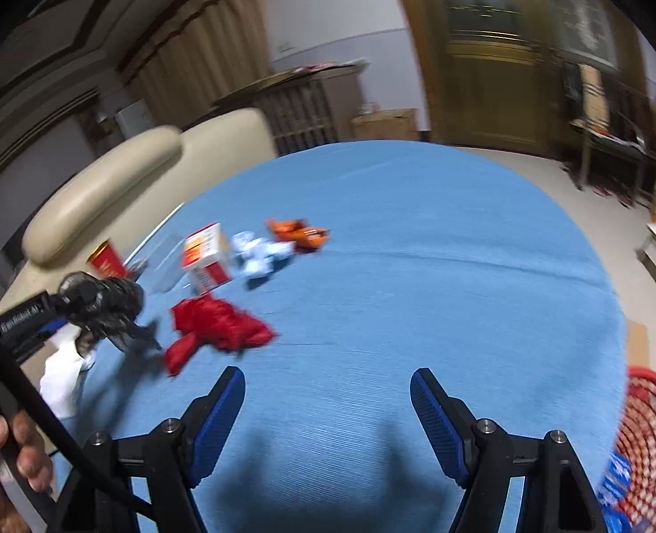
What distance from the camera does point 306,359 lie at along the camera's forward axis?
205mm

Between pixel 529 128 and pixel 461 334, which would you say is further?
pixel 529 128

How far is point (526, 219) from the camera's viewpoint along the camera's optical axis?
264 mm

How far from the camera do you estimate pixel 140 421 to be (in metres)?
0.188

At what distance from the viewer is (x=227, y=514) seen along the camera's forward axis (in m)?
0.117

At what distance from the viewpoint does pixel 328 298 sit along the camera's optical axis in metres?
0.250

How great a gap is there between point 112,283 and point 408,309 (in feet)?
0.858

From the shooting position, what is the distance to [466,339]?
18.0cm

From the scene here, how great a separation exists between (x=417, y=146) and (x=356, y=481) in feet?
1.864

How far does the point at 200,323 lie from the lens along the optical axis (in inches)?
9.08

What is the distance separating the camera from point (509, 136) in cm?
182.5

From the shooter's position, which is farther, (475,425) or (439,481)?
(439,481)

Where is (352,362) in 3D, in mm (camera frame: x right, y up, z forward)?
(18, -71, 193)

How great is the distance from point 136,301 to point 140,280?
251 mm

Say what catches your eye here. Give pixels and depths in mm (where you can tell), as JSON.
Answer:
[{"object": "red-and-white carton", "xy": [205, 258], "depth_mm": 287}, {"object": "red basket", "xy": [650, 450]}, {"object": "blue pack", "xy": [617, 477]}, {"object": "red wrapper", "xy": [218, 328], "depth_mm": 221}, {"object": "orange wrapper", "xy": [298, 233], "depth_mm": 299}, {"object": "desk", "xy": [410, 271], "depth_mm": 249}]

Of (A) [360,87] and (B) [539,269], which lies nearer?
(B) [539,269]

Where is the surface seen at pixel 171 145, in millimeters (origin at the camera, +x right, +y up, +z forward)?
(-422, 345, 608)

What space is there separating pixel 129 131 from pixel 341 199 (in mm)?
4502
